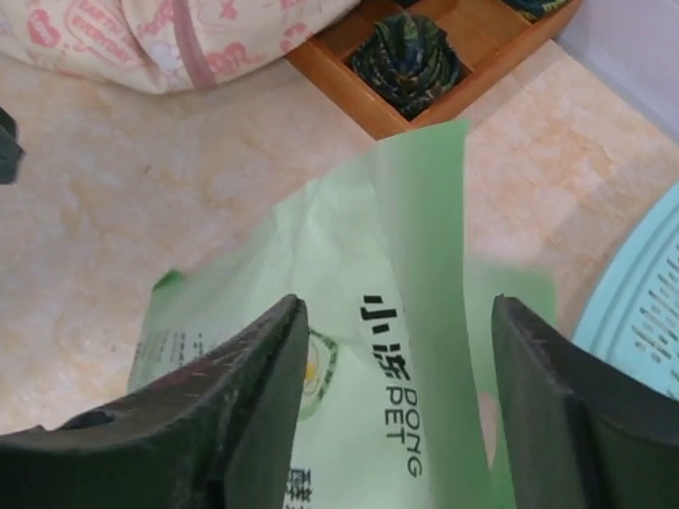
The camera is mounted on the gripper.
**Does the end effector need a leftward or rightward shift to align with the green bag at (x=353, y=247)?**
left

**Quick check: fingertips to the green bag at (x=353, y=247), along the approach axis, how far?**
5.2 centimetres

